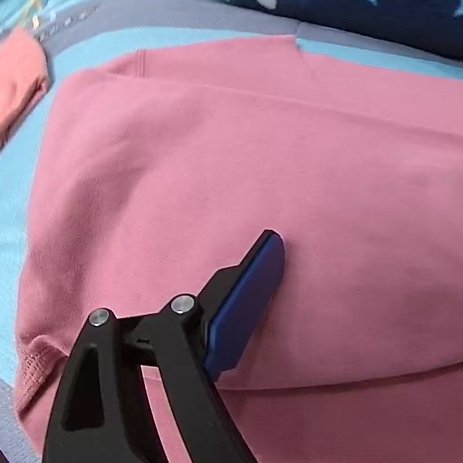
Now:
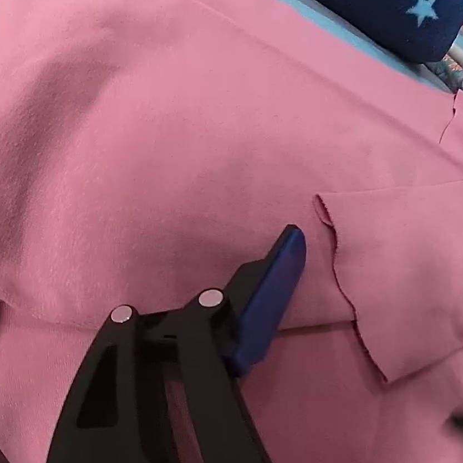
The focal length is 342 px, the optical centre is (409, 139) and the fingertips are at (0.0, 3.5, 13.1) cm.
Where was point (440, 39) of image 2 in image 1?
out of view
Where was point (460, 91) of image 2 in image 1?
out of view
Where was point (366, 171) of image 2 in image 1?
[424, 204]
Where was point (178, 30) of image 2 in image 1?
[193, 119]
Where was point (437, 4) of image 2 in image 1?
out of view
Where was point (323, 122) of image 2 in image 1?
[364, 163]
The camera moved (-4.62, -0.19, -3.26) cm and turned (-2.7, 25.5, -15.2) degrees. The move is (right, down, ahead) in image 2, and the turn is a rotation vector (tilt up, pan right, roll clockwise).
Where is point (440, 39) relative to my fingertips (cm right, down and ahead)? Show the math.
Same point in image 1: out of view, so can't triangulate
Estimated depth ~ 28.7 cm
Right of the camera ~ 2.7 cm
Down from the camera ~ -8.7 cm
From the fingertips = (right, down, depth) - fingertips = (2.7, -8.7, 28.7) - (0.0, 3.5, 13.1) = (2.7, -12.2, 15.6) cm
Would the fingertips close on that exact spot? no
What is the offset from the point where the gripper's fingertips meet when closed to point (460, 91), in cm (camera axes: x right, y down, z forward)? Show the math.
Same point in image 1: out of view, so can't triangulate
Estimated depth ~ 32.9 cm
Right of the camera = (x - centre x) * depth / focal length = (460 - 409) * 32.9 / 342 = 4.9 cm
Down from the camera = (y - centre y) * depth / focal length = (91 - 139) * 32.9 / 342 = -4.6 cm
From the fingertips = (right, down, depth) - fingertips = (4.9, -4.6, 32.9) - (0.0, 3.5, 13.1) = (4.9, -8.1, 19.8) cm
Would the fingertips close on that exact spot? no
